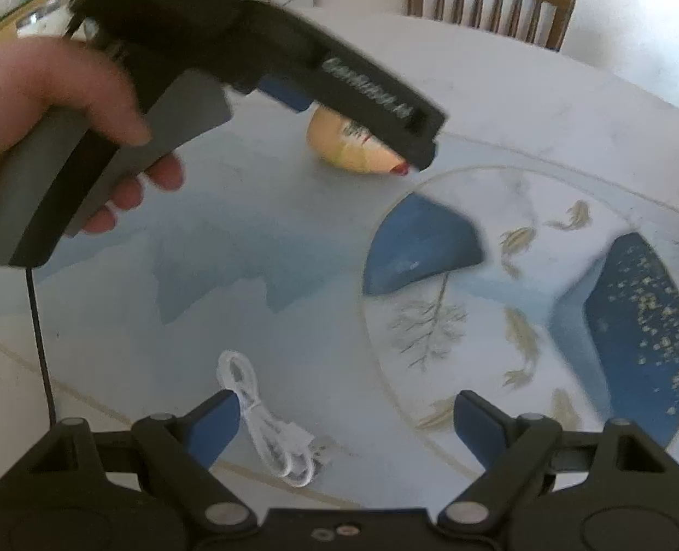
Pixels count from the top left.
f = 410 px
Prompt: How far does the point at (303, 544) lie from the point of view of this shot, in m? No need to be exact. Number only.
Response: 0.05

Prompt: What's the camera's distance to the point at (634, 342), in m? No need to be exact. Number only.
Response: 0.21

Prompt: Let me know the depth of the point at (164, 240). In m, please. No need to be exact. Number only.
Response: 0.26

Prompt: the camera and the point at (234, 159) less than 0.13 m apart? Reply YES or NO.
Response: NO

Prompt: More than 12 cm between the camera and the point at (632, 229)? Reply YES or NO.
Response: YES

